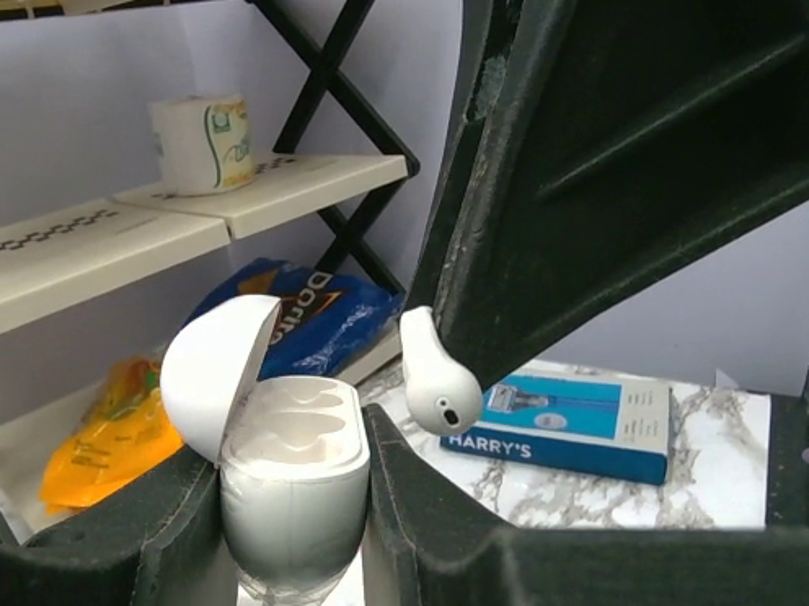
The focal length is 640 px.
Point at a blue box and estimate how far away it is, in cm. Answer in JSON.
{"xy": [596, 425], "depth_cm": 55.5}
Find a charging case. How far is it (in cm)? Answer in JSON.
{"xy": [284, 437], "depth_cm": 10.5}
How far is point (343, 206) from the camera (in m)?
0.827
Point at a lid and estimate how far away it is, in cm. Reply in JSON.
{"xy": [212, 360], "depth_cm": 10.2}
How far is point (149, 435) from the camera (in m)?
0.529
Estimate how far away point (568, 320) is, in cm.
11.6
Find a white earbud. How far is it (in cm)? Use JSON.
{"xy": [444, 393], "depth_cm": 11.2}
